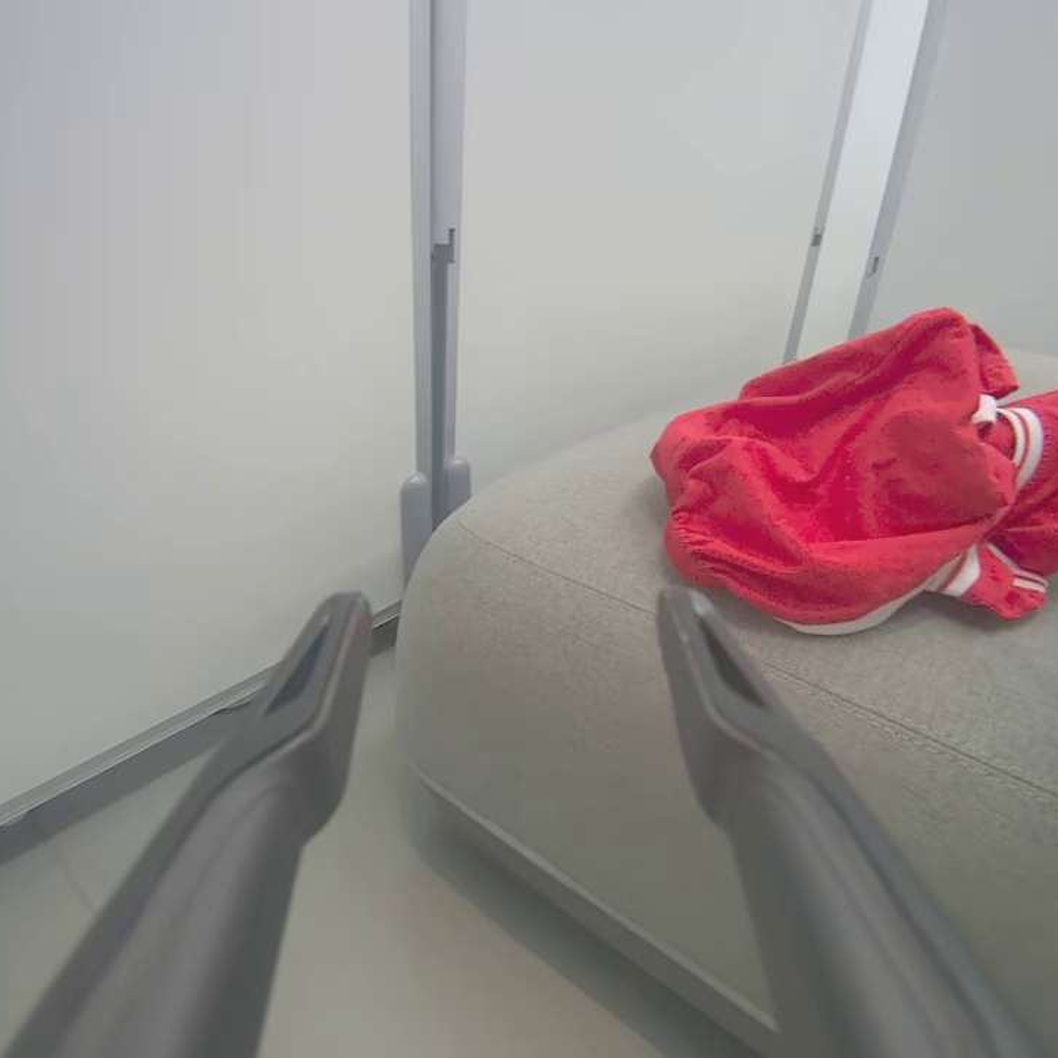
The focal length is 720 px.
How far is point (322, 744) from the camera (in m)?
0.085
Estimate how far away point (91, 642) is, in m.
0.608
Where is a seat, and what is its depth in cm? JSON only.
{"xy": [980, 733], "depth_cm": 33.9}
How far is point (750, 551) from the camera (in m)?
0.398
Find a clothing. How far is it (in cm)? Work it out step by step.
Position in the image: (850, 485)
Edges: (852, 340), (951, 595)
Apparent size = sqrt((951 - 852)**2 + (595 - 340)**2) = 274 px
Physical size ~ 15.2 cm
Distance from the camera = focal length * physical size / apparent size = 720 * 15.2 / 274 = 39.9 cm
